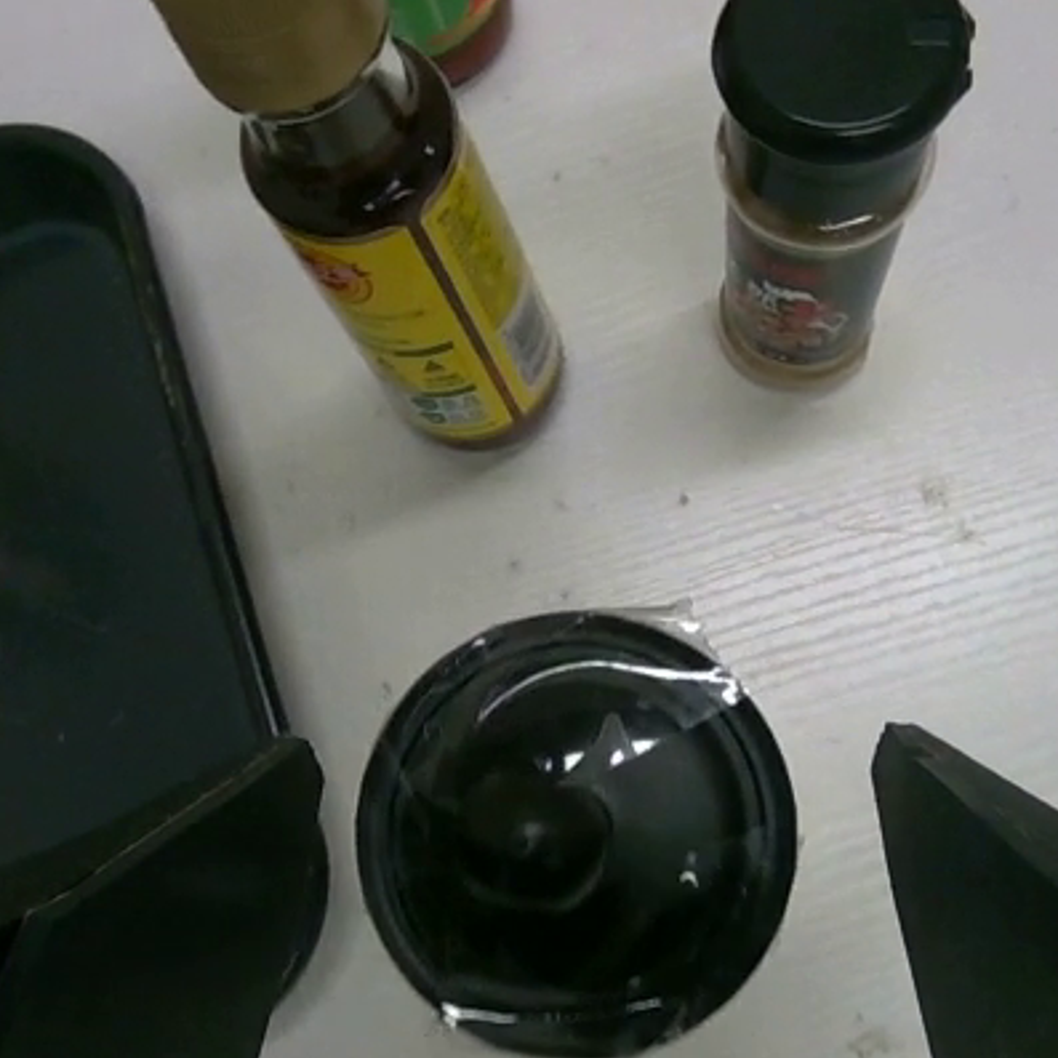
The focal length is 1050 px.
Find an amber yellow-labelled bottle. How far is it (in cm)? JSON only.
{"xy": [366, 171], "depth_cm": 16.3}
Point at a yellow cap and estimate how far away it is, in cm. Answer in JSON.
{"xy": [278, 38], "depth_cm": 13.5}
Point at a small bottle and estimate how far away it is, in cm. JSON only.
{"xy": [840, 65], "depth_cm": 16.5}
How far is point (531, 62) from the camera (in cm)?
28.8
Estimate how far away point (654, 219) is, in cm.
27.8
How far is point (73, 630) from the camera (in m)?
0.27
